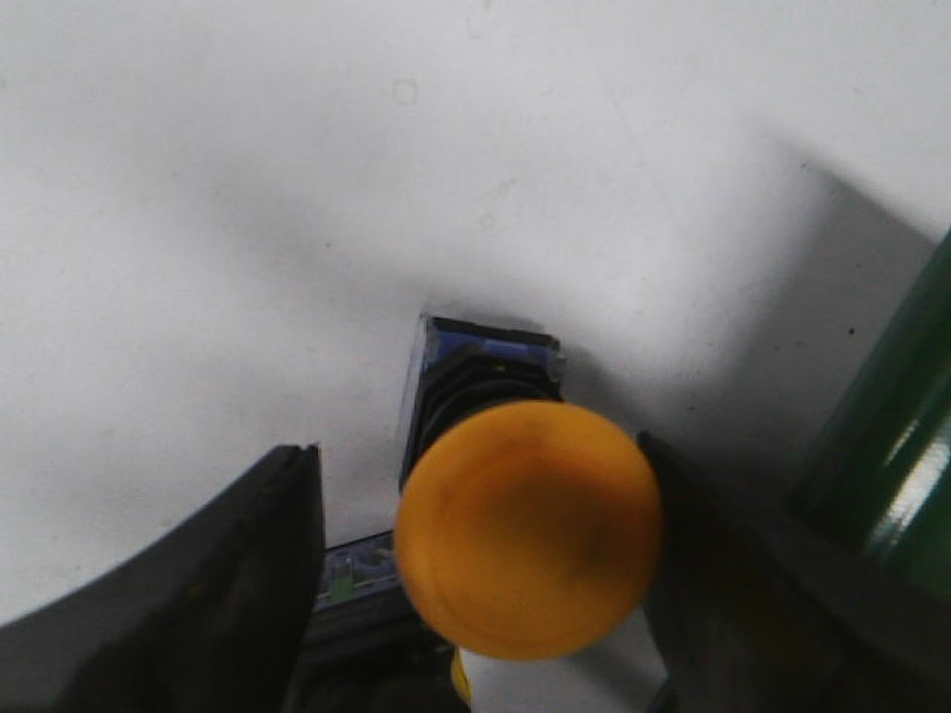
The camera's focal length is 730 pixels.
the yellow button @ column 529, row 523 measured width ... 3.7 centimetres
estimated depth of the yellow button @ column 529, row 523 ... 10.0 centimetres
